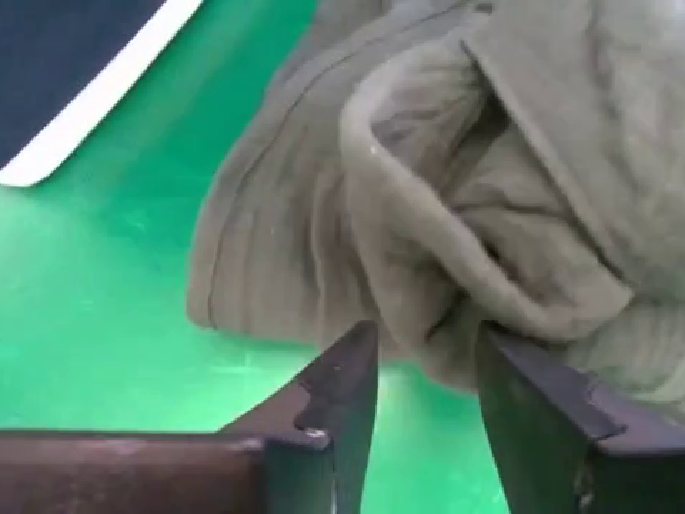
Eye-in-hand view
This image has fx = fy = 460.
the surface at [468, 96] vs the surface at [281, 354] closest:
the surface at [468, 96]
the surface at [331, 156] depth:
0.142m
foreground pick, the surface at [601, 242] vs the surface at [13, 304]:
the surface at [601, 242]
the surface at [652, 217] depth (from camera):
0.084m
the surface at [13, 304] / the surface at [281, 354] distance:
0.102m
